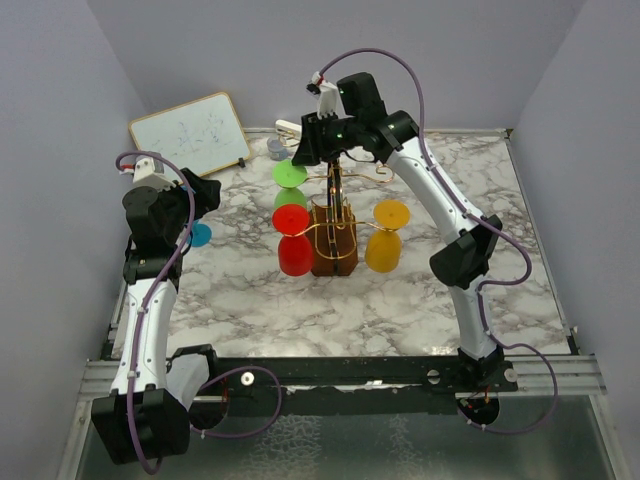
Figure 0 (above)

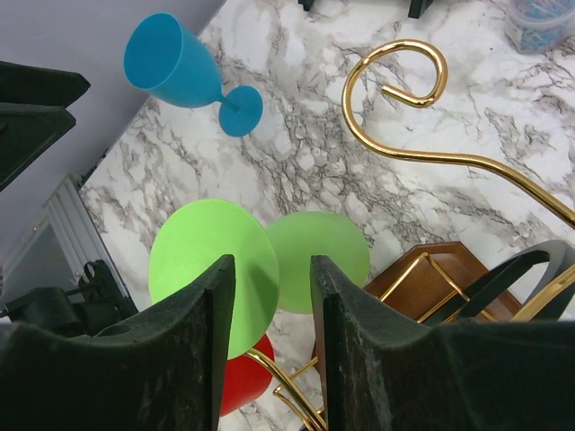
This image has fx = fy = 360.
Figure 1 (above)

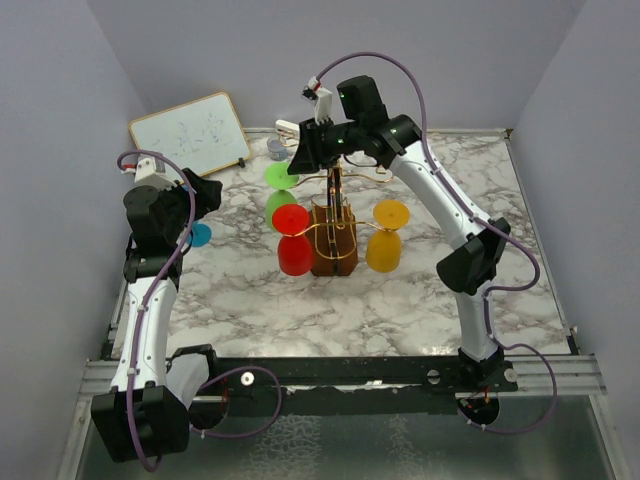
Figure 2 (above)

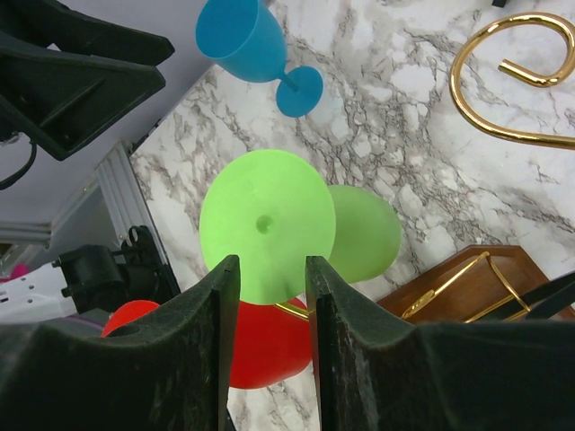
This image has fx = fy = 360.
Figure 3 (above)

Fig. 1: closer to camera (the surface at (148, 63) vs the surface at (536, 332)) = surface at (536, 332)
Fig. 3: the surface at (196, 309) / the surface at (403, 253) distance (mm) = 352
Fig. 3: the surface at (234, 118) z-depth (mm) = 553
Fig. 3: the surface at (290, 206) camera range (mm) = 149
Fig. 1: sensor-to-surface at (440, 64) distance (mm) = 144
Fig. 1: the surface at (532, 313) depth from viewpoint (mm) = 123
